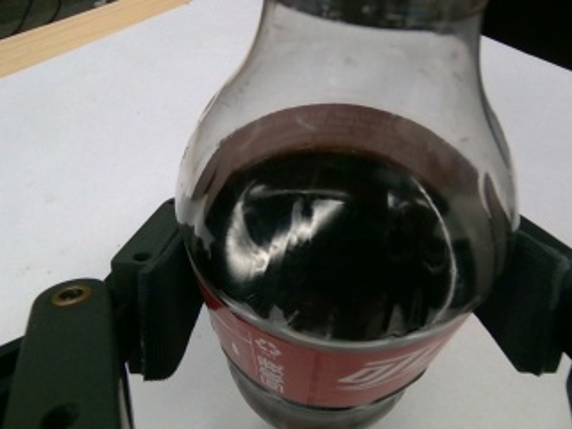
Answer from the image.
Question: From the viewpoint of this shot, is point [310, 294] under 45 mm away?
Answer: no

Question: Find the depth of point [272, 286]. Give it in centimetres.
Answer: About 6.3 cm.

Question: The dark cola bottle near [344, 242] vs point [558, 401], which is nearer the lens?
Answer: the dark cola bottle near [344, 242]

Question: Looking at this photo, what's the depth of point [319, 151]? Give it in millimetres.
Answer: It's about 63 mm away.

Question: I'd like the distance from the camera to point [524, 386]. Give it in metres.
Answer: Roughly 0.189 m.

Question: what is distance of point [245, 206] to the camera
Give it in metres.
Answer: Somewhere near 0.066 m.

